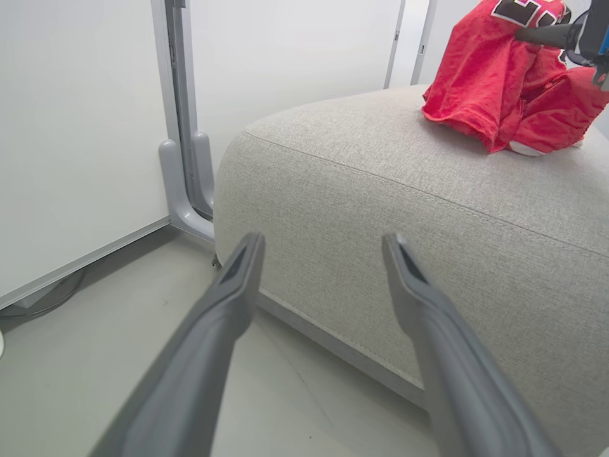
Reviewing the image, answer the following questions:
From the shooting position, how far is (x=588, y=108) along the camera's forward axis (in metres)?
0.275

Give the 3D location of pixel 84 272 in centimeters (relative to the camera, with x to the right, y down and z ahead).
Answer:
(-43.0, 8.6, 64.0)

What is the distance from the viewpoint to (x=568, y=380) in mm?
245

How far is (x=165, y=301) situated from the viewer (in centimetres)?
59.8

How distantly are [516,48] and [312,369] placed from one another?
1.669ft

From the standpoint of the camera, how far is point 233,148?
427 millimetres

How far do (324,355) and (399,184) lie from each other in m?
0.339

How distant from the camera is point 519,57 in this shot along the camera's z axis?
30.2 centimetres

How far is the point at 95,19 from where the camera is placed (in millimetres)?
447

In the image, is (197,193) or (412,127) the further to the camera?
(197,193)

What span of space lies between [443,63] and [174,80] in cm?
49.0

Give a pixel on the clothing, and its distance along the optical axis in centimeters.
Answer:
[498, 82], 30.3 centimeters

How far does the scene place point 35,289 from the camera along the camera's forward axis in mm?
524

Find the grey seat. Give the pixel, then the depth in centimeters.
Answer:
[434,210], 28.1 centimeters

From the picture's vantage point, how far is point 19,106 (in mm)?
418

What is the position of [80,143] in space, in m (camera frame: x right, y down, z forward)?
(-0.346, -0.133, 0.498)

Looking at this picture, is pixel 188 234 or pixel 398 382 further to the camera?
pixel 188 234

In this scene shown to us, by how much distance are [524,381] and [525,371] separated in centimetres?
1.2

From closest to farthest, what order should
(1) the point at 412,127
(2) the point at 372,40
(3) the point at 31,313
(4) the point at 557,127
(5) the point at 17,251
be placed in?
(4) the point at 557,127 < (1) the point at 412,127 < (5) the point at 17,251 < (3) the point at 31,313 < (2) the point at 372,40
